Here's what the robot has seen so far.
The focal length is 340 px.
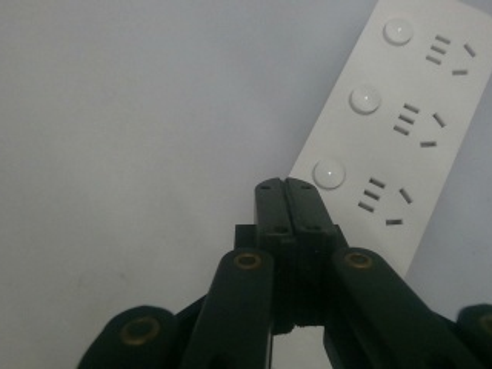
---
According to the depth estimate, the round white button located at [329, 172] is 6.2 in from the camera.
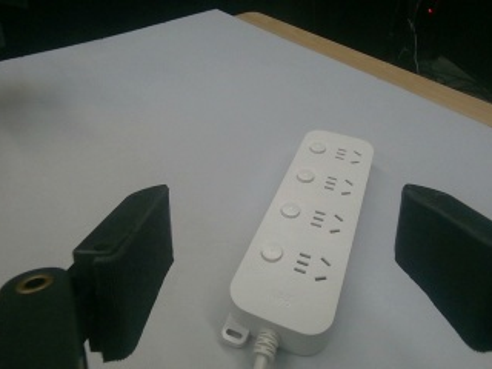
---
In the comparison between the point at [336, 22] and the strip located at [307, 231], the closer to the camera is the strip located at [307, 231].
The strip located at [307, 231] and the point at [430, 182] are 6.7 in apart.
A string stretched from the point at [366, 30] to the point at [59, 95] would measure 74.2 in.
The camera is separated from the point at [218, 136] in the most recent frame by 15.2 in.
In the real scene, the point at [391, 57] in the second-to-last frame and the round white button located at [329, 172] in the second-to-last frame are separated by 2.8 in, point to point.
